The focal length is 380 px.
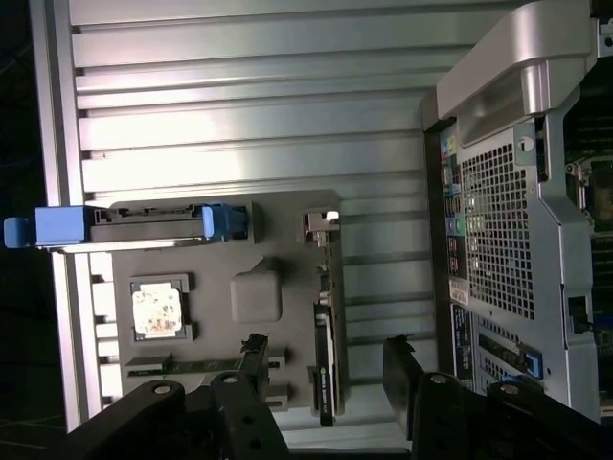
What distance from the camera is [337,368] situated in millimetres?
289

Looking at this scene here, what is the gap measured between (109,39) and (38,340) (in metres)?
1.139

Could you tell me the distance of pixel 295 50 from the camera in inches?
14.11

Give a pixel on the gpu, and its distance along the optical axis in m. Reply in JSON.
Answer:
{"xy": [326, 356], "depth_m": 0.287}

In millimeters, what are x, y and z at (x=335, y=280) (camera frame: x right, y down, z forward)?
(23, 35, 288)

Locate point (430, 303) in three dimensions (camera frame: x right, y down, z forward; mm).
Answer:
(121, 66, 365)

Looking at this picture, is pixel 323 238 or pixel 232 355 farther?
pixel 232 355

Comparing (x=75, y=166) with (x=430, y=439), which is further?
(x=75, y=166)

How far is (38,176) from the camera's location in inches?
44.52

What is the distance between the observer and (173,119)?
1.183ft

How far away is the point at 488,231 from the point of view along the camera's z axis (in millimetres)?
272

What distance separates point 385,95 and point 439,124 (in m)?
0.067

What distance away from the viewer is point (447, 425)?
0.269ft

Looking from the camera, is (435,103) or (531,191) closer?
(531,191)

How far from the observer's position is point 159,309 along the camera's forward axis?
1.133ft

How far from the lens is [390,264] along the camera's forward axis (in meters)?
0.365

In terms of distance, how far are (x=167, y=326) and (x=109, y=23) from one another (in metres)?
0.295

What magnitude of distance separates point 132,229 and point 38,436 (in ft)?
4.484
